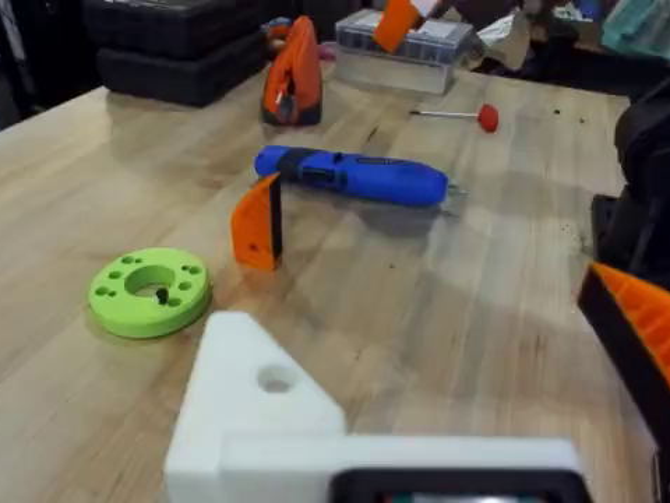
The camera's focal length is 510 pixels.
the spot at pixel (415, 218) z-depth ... 52.1 centimetres
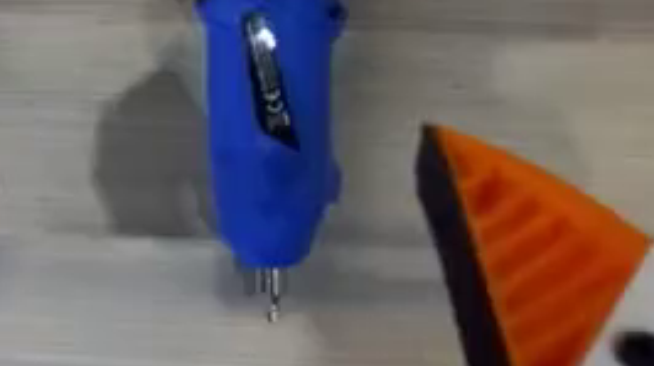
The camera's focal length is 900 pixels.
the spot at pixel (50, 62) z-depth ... 35.2 centimetres
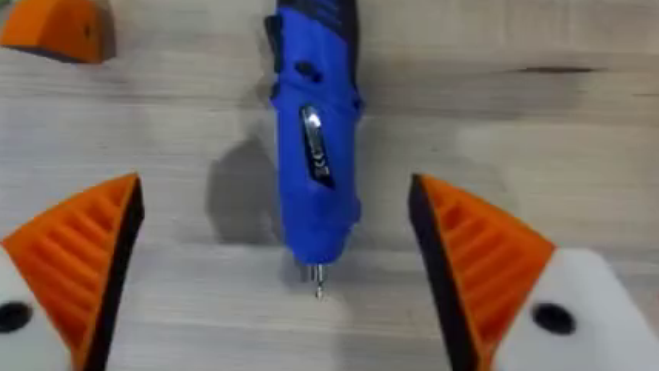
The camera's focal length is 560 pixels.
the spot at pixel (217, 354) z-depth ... 37.9 centimetres
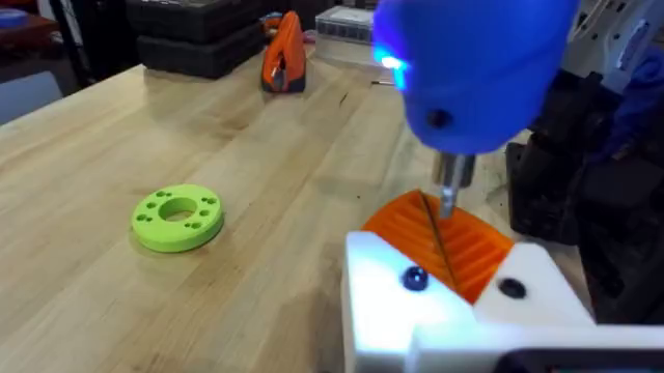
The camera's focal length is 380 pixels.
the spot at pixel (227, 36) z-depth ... 72.4 centimetres
